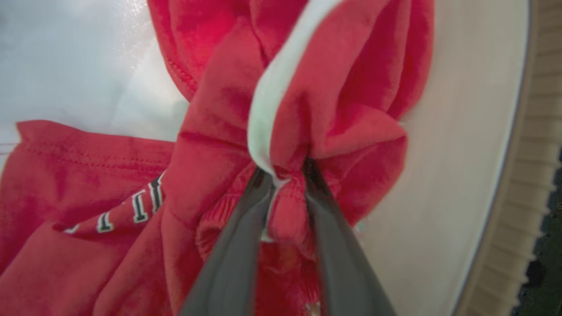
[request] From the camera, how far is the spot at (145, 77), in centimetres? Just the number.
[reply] 12.0
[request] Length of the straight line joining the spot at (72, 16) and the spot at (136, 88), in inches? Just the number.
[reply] 1.8
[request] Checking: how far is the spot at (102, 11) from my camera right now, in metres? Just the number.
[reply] 0.108
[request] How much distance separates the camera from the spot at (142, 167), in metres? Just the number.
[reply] 0.117
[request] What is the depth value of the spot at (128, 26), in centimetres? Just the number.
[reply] 11.3
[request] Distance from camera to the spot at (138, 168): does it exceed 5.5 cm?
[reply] Yes
